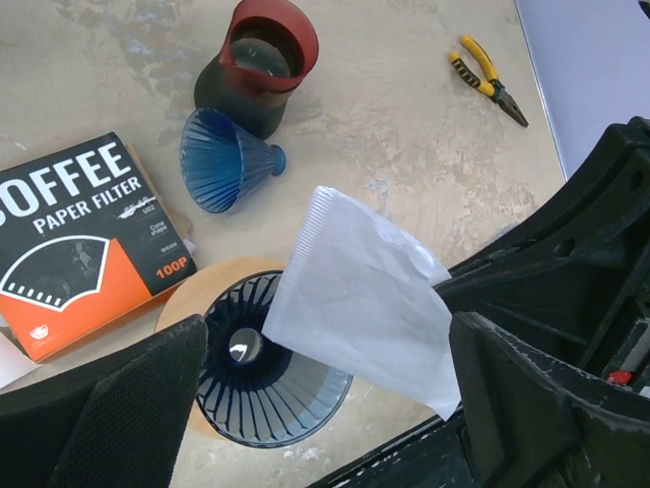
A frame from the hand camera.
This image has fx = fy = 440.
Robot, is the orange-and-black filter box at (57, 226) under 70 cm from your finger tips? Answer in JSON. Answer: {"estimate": true}
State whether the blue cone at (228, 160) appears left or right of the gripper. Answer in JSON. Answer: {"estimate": "left"}
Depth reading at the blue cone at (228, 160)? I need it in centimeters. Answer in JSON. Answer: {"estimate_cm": 43.8}
